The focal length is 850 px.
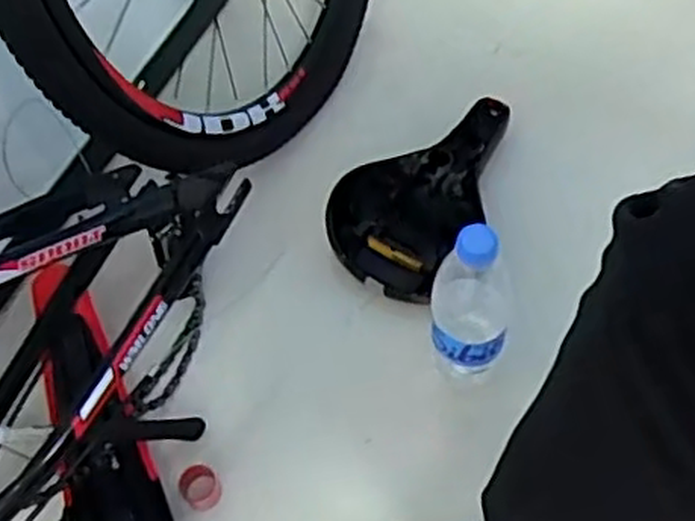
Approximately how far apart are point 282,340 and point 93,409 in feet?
0.775

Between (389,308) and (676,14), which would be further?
(676,14)

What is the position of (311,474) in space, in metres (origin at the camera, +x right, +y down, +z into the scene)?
(-0.032, 0.190, 0.751)

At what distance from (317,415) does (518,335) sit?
0.645ft

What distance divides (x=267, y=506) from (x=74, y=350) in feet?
0.730

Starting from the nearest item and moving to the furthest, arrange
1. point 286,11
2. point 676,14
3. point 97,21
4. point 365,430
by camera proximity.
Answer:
point 97,21
point 365,430
point 286,11
point 676,14

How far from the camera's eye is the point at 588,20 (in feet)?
3.536

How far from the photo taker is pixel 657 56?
106.4cm

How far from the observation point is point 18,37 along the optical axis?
2.091 ft

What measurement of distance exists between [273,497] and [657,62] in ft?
2.362

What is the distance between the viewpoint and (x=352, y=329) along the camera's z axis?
0.813m

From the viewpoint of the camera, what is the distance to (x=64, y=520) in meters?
0.718

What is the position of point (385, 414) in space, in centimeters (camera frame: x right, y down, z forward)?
(3.5, 14.0, 77.4)

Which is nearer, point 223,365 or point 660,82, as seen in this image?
point 223,365

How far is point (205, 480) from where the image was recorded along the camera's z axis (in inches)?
29.01

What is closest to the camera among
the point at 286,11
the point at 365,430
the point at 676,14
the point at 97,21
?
the point at 97,21

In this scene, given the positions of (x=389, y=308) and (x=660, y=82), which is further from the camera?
(x=660, y=82)

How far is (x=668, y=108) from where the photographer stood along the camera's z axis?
1.058 m

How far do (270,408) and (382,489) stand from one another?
125 millimetres

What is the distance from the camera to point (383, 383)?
78.5cm

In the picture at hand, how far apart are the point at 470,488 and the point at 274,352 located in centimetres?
21.8

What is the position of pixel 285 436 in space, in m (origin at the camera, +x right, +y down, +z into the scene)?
(-0.056, 0.159, 0.766)

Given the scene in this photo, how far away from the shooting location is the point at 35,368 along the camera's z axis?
705 millimetres
